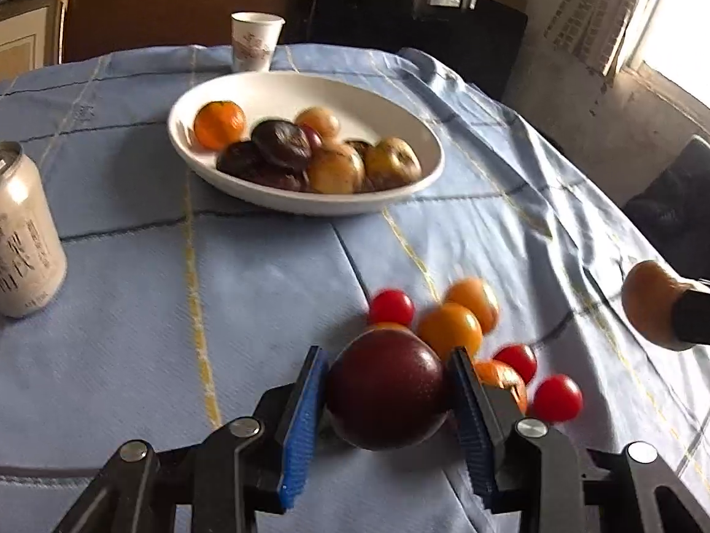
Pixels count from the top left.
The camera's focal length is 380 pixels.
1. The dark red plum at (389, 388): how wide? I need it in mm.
roughly 36 mm
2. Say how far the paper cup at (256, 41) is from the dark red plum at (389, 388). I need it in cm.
roughly 48.1 cm
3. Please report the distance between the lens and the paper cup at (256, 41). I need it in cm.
roughly 41.1 cm
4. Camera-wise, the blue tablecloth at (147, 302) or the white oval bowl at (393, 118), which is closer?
the blue tablecloth
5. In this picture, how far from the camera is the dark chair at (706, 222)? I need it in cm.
roughly 90.9 cm
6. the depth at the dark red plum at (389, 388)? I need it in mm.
roughly 103 mm
